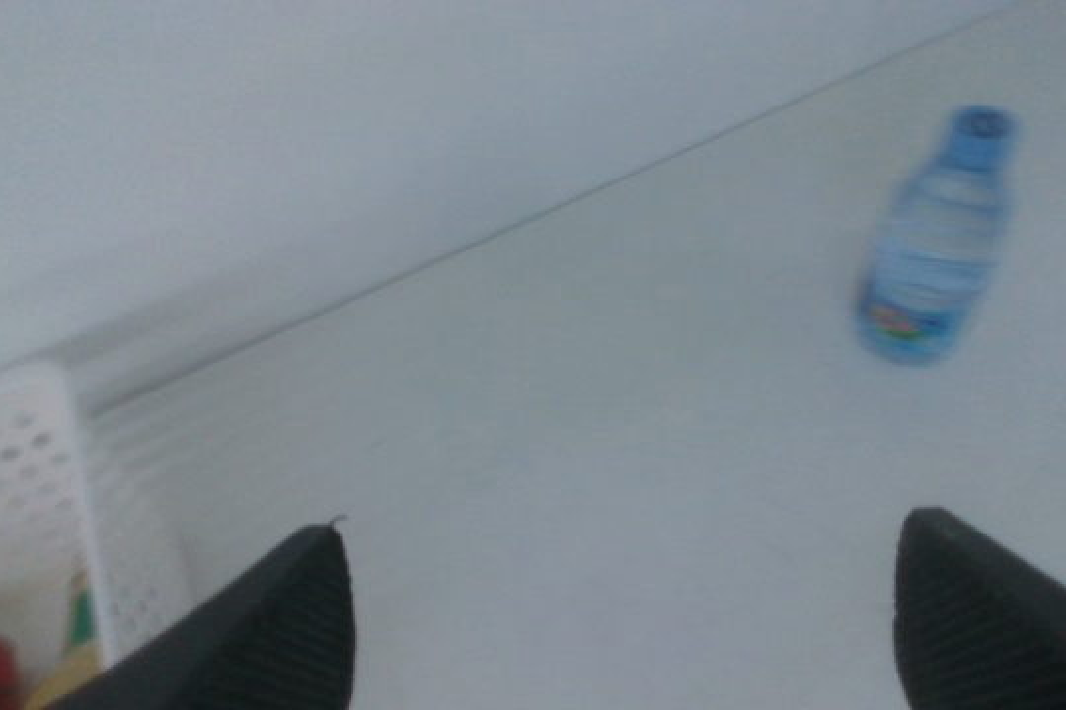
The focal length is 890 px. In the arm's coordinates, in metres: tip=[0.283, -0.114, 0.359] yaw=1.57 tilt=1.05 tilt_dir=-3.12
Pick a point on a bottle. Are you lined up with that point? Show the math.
Bottle: pixel (936, 249)
Going straight down, the gripper lands: below the picture
Error right in the picture ≈ 0.156 m
Error up in the picture ≈ 0.260 m
Picture right, in the arm's axes = (cos(yaw), sin(yaw)) = (cos(1.57), sin(1.57)) = (0.001, 1.000)
Picture up, in the arm's axes = (-sin(yaw), cos(yaw)) = (-1.000, 0.001)
Move = error right × picture right + error up × picture up = 0.156 × (0.001, 1.000) + 0.260 × (-1.000, 0.001) = (-0.260, 0.156) m
Goal = tip + move = (0.283, -0.114) + (-0.260, 0.156) = (0.023, 0.042) m
Distance to move = √((-0.260)² + 0.156²) = 0.303 m
Lined up (within 0.02 m)? 0.303 ≥ 0.02, so no
